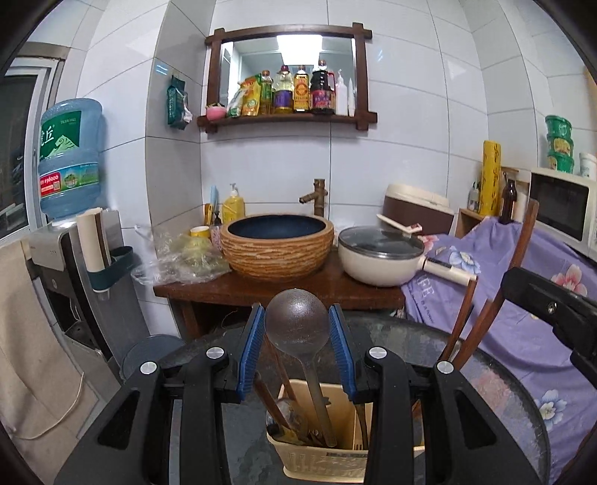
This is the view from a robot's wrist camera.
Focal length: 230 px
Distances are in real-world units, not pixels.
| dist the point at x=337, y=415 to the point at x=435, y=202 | 83.0 centimeters. |
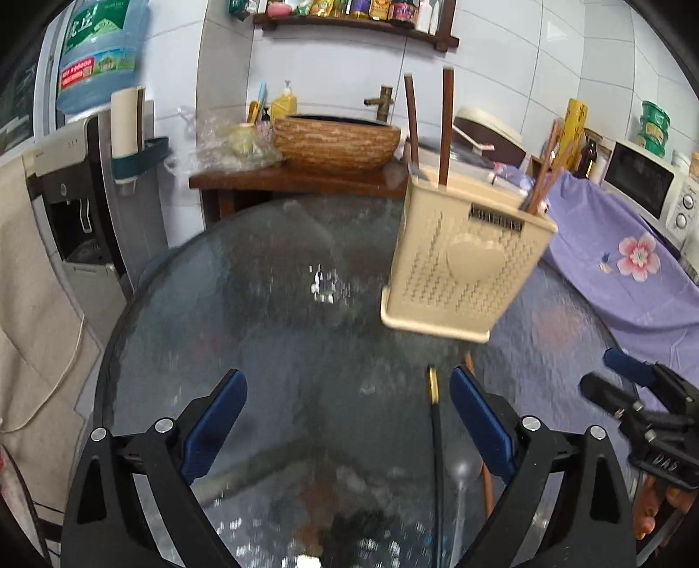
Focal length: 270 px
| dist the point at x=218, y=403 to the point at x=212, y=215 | 84.8 centimeters. |
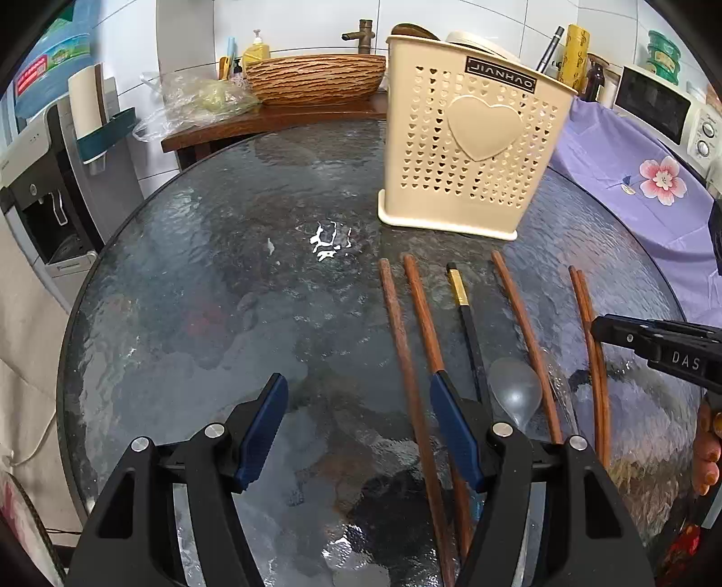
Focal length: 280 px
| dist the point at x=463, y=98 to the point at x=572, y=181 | 45.1 centimeters. |
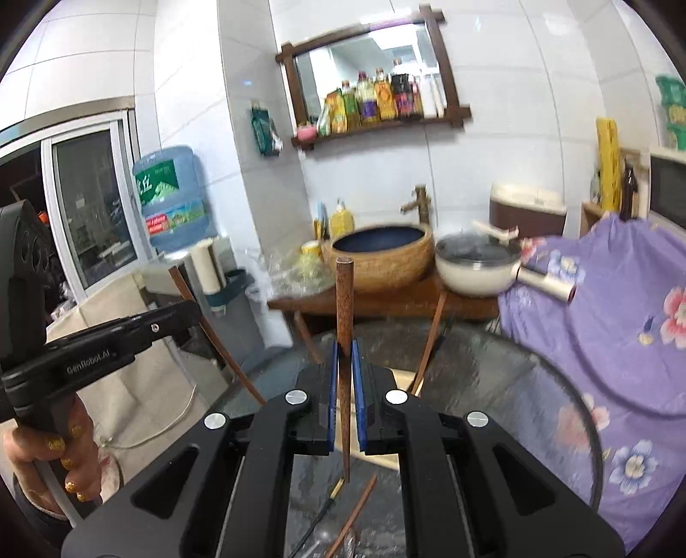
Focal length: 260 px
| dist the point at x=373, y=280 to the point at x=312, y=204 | 61.4 centimeters. |
